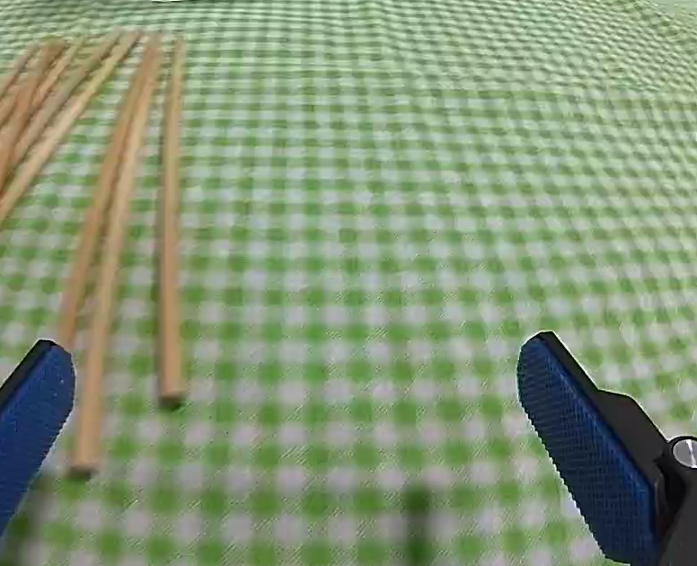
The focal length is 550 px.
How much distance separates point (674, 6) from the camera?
454 mm

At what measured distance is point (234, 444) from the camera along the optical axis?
150 millimetres

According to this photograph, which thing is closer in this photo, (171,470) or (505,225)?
(171,470)

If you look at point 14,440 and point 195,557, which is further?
point 195,557

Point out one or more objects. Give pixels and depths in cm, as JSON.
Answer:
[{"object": "green checked tablecloth", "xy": [436, 171], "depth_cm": 23.8}]

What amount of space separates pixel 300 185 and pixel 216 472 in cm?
12.4

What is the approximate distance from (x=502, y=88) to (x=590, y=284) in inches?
5.25

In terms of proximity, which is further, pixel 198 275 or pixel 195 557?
pixel 198 275

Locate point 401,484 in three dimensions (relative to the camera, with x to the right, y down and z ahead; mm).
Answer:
(15, 57, 147)

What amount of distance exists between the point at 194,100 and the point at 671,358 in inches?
9.61

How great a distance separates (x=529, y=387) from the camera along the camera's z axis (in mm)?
115

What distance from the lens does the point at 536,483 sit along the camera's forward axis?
0.15 meters

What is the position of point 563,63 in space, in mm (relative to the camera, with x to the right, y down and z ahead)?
(144, -137, 323)

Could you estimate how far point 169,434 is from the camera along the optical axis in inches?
5.88

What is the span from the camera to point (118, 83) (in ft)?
0.87

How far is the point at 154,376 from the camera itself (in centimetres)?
16.1

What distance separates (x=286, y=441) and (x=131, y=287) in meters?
0.08

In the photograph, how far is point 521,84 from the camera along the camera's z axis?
286 mm
